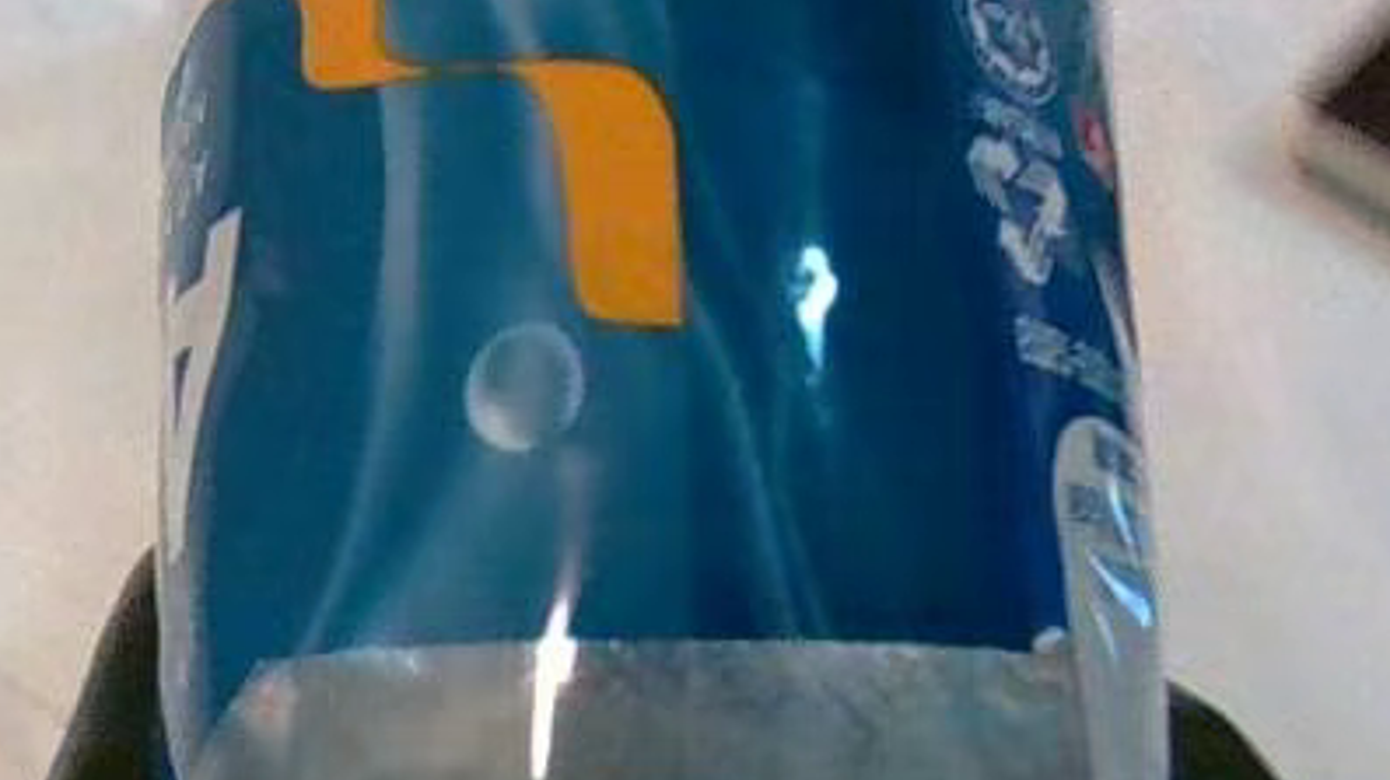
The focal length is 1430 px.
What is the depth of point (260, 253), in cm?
7.2
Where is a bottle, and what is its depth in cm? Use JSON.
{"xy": [663, 701], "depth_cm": 6.1}
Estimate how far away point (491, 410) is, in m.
0.064
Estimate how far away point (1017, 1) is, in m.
0.075
